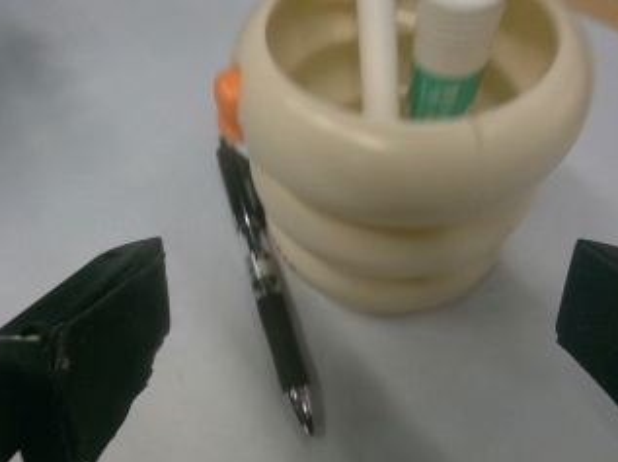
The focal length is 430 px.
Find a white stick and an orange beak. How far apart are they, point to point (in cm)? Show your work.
White stick: at (377, 59), depth ≈ 13.5 cm
Orange beak: at (229, 96), depth ≈ 11.5 cm
Difference in the image plane ≈ 4.7 cm
Depth difference = 13.5 − 11.5 = 2.0 cm
Distance = √(difference in the image plane² + depth difference²) = √(4.7² + 2.0²) = 5.1 cm
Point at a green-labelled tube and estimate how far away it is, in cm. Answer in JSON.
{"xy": [453, 69], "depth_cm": 13.3}
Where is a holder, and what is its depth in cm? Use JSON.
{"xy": [412, 164], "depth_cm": 9.5}
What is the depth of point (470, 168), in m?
0.10
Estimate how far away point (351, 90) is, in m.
0.18
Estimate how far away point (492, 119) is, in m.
0.09
